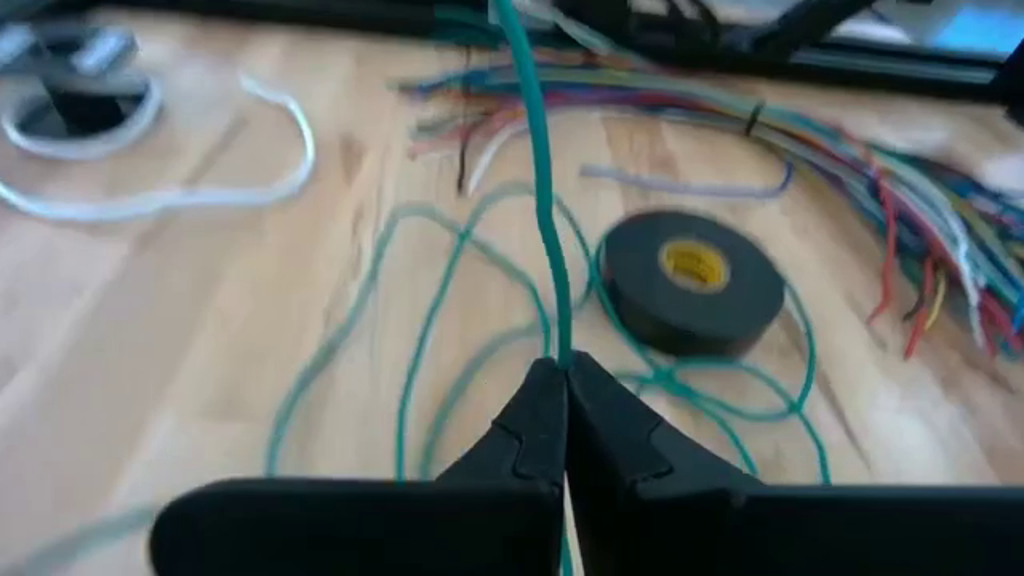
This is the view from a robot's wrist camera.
[INFO] the black spool at (x=695, y=287) depth (from camera): 21.0 cm
[INFO] the black spool at (x=695, y=287) physical width: 7.6 cm
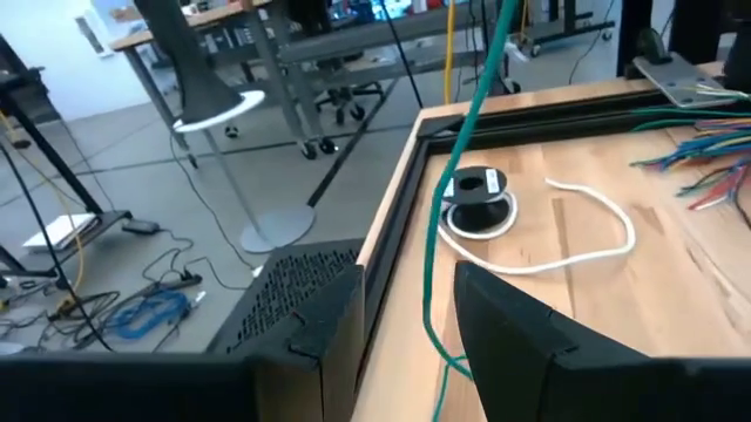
[INFO] the small black spool depth (from camera): 35.9 cm
[INFO] the small black spool physical width: 4.7 cm
